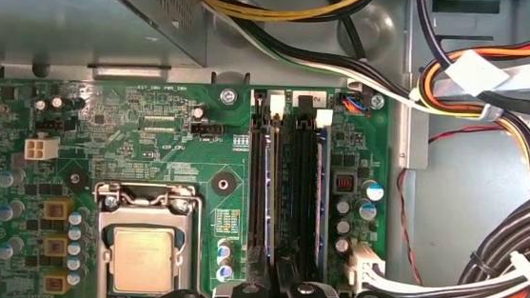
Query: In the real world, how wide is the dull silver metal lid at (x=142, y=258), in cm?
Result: Approximately 3.2 centimeters.
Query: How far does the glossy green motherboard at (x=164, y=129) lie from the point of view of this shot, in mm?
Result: Around 187 millimeters.
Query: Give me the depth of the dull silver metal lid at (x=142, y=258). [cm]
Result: Its depth is about 18.2 centimeters.
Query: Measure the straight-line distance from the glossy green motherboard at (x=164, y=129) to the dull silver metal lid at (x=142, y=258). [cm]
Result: About 6.3 centimeters, straight-line.
